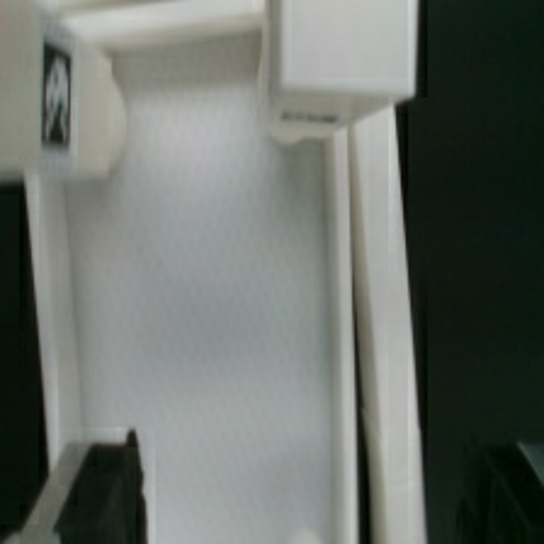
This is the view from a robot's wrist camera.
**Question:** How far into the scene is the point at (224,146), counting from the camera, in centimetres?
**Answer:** approx. 21.1 centimetres

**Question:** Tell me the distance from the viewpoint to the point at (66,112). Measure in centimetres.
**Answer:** approx. 14.0 centimetres

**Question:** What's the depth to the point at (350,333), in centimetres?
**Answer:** approx. 20.0 centimetres

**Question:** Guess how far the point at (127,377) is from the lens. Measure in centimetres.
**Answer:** approx. 21.5 centimetres

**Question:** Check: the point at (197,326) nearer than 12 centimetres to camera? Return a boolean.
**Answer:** false

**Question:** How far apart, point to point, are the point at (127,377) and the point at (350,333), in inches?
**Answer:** approx. 4.9 inches

